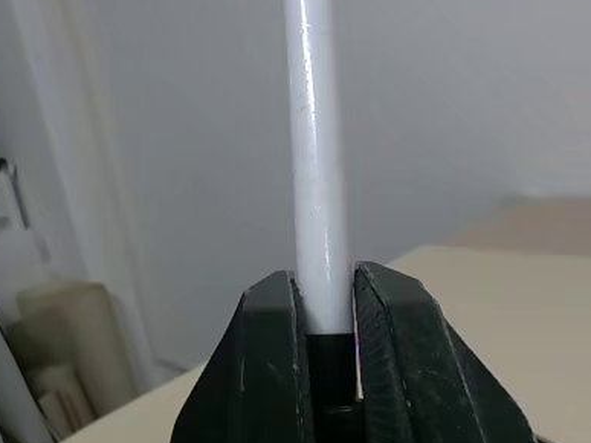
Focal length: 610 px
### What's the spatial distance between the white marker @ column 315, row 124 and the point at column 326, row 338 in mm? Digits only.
35

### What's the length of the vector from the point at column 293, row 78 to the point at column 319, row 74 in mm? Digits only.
5

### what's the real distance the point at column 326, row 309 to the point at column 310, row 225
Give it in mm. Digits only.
13

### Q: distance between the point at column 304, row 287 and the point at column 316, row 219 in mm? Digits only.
11

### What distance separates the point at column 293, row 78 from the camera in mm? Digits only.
103

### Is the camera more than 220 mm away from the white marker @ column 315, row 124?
No

